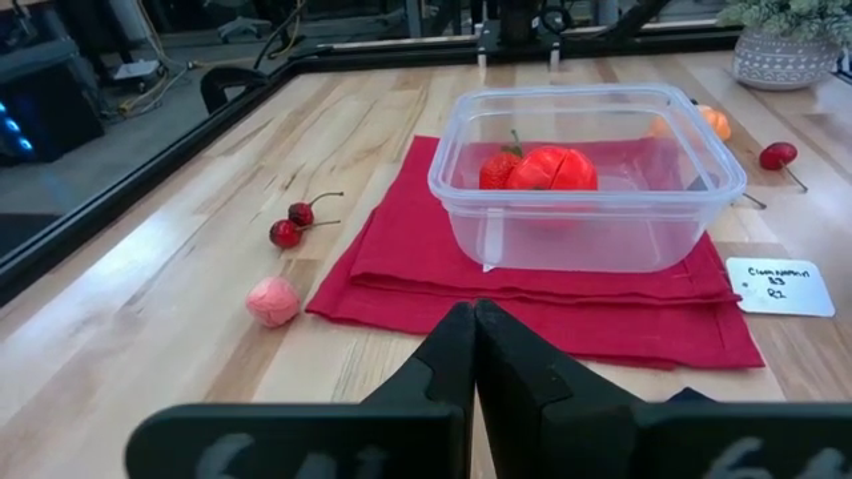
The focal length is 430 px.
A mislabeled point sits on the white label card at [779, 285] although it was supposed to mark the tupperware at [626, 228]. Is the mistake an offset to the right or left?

right

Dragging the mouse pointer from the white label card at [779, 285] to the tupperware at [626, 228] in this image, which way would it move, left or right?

left

